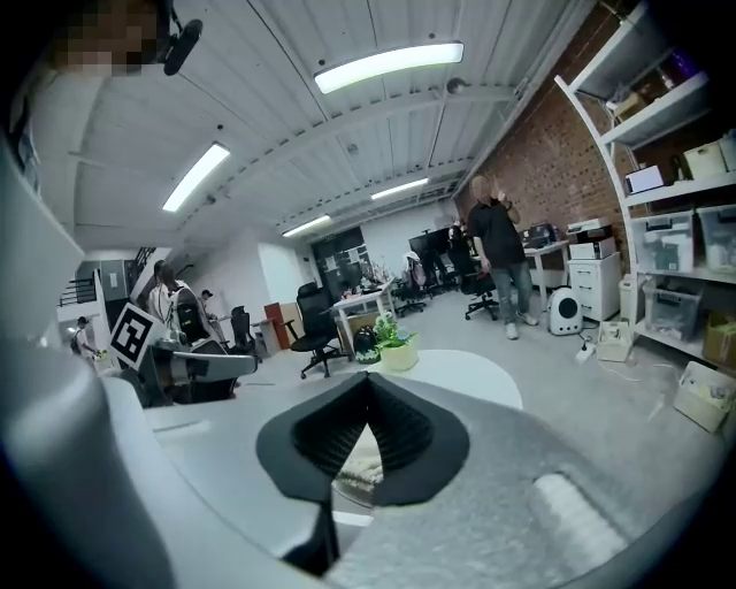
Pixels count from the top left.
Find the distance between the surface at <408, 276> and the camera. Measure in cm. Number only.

332.6

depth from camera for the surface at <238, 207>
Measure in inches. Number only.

99.1

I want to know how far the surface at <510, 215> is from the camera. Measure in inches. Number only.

49.6

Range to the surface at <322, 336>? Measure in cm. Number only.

199.3

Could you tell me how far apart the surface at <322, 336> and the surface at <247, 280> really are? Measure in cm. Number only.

255.9

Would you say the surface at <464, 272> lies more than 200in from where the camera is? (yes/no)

no

